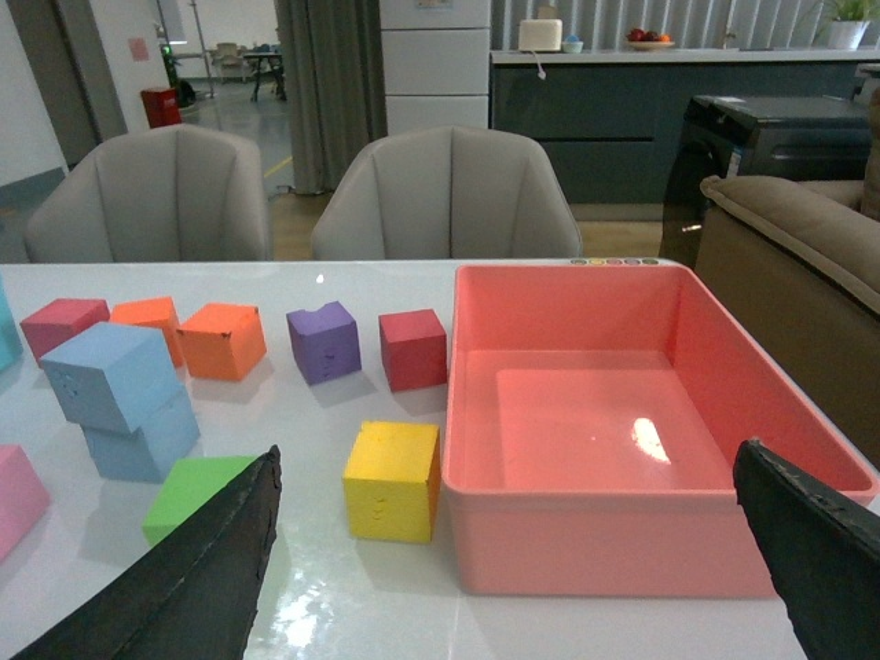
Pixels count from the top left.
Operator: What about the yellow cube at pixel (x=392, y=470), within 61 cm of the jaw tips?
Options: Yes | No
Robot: Yes
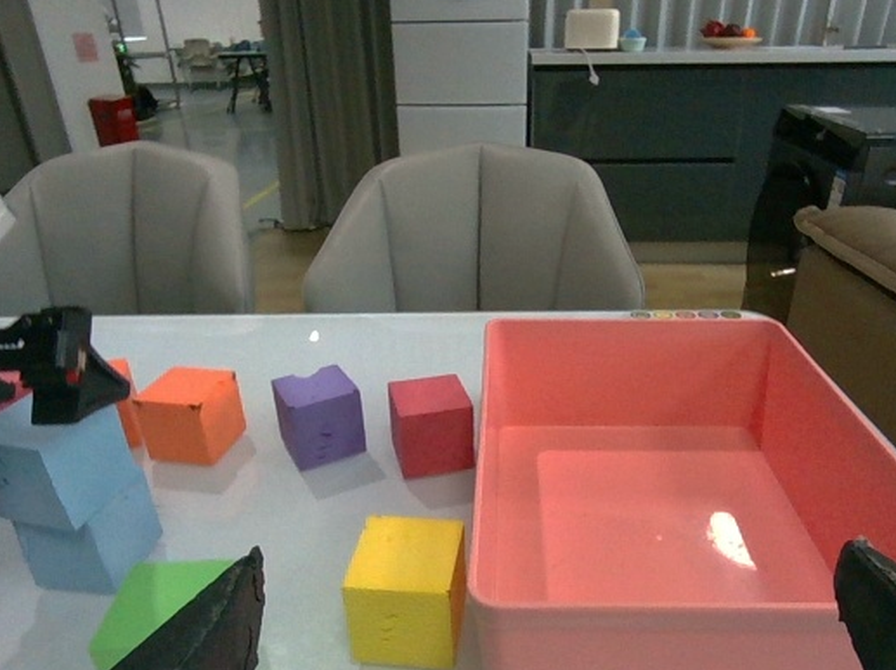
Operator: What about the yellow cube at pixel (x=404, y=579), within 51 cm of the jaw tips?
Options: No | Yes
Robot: Yes
